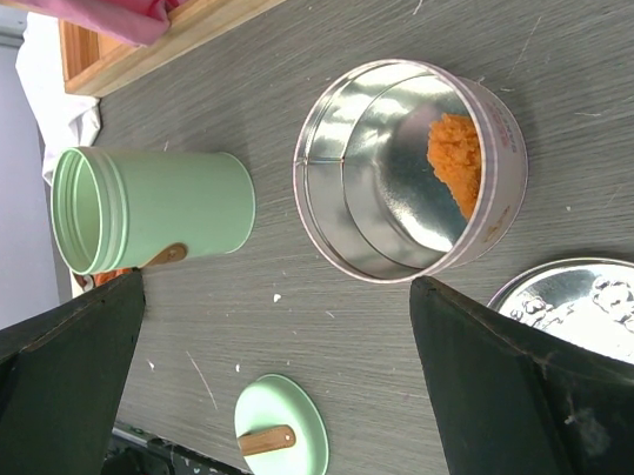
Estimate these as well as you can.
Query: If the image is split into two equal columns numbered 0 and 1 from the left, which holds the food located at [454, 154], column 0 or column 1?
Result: column 1
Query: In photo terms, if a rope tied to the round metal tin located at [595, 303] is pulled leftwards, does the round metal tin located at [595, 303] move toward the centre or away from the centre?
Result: toward the centre
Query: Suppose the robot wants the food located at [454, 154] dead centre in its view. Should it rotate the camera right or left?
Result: right
